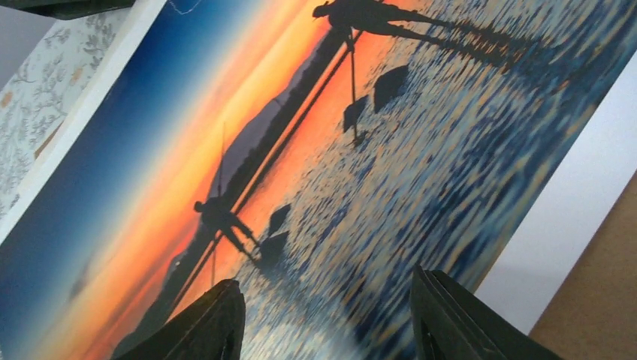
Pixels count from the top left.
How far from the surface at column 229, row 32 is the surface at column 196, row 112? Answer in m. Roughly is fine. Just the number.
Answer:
0.05
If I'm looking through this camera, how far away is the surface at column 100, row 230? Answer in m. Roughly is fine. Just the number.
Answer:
0.19
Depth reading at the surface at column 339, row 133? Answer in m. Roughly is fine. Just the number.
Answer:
0.14
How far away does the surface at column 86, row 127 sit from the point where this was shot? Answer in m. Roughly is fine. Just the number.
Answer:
0.24
